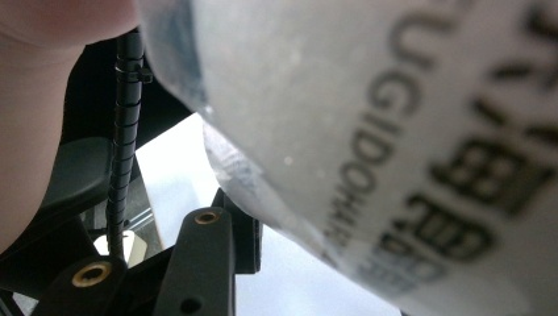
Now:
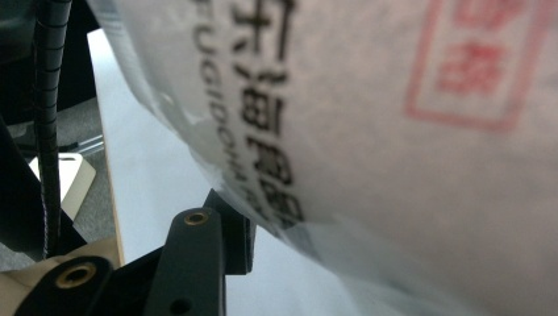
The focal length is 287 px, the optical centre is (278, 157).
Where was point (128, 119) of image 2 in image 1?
[175, 219]
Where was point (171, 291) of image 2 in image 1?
on the gripper
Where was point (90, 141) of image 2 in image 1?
[138, 216]
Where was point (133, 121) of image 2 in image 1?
[179, 220]
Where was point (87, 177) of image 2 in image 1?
[140, 250]
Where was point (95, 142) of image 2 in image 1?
[143, 217]
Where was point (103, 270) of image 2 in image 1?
on the gripper
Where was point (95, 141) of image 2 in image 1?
[143, 216]
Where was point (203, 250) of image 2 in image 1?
on the gripper
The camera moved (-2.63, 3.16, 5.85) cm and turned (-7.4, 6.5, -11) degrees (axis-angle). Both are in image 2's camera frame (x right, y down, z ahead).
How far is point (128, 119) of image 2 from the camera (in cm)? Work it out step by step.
In image 1: (175, 219)
Lens distortion: small
Corrected for the turn = (175, 219) rotated by (7.4, -6.5, 11) degrees = (132, 159)
Parallax in y = 159 − 119 = 40 px
Pixels from centre = 159 − 157 = 2 px
Depth = (focal length × move down − pixels from centre × move ahead) ÷ parallax = (287 × 3.16 − 2 × 5.85) ÷ 40 = (906.92 − 11.7) ÷ 40 = 895.22 ÷ 40 = 22.4 cm
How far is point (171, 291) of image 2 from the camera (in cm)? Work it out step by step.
In image 1: it moves with the camera, so can't triangulate
Depth by eye ≈ 5.6 cm
